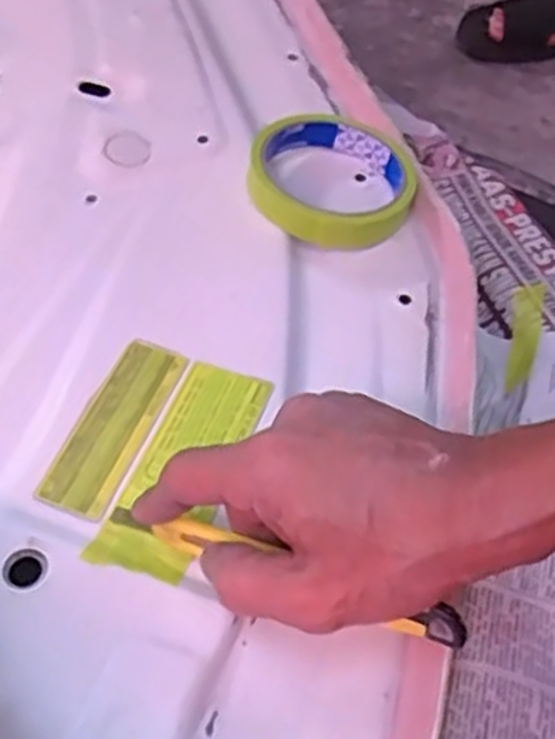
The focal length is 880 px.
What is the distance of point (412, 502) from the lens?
0.290 meters

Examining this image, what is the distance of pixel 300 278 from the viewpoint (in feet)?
1.503

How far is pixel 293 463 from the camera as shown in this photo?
29.6 centimetres

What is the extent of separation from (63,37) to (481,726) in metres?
0.499

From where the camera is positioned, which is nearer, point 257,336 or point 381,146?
point 257,336

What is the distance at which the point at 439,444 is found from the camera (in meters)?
0.308

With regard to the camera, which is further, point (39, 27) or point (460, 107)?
point (460, 107)

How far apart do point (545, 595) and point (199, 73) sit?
0.379 m

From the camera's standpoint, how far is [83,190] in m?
0.492

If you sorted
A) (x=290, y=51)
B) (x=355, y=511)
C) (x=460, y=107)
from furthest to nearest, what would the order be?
1. (x=460, y=107)
2. (x=290, y=51)
3. (x=355, y=511)

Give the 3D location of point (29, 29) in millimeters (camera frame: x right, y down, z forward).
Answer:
(-175, -241, 635)

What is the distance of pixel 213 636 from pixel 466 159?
414mm

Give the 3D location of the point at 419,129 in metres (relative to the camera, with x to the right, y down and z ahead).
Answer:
(0.107, -0.180, 0.650)

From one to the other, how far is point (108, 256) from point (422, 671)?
0.261 m

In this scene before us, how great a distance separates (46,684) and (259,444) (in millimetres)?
120

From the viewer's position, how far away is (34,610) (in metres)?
0.344

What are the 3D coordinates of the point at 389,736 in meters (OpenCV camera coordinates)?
(0.043, 0.140, 0.335)

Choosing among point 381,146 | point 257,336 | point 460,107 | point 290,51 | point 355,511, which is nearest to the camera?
point 355,511

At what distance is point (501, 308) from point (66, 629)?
310mm

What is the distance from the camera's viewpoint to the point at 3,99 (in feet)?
1.946

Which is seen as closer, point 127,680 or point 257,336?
point 127,680

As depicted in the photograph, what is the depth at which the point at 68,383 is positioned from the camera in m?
0.419

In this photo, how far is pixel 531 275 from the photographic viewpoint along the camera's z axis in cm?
53.3
